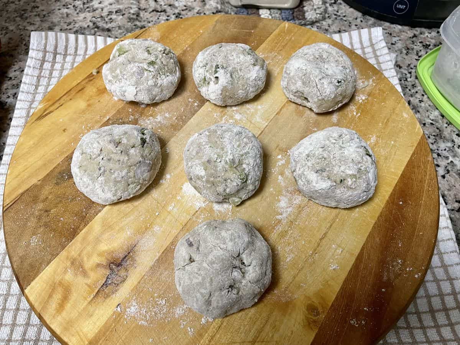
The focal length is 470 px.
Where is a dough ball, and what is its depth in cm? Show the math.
Position in the image: (221, 266)
Endpoints: (184, 301), (259, 234)
Span in pixels = √((259 − 184)² + (301 − 234)²) = 101 px
Real span ≈ 7.3 cm
Depth = focal length × real span / span in pixels = 470 × 7.3 / 101 = 34.0 cm
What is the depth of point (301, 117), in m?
0.43
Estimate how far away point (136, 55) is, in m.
0.42
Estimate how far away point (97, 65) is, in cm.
44.9
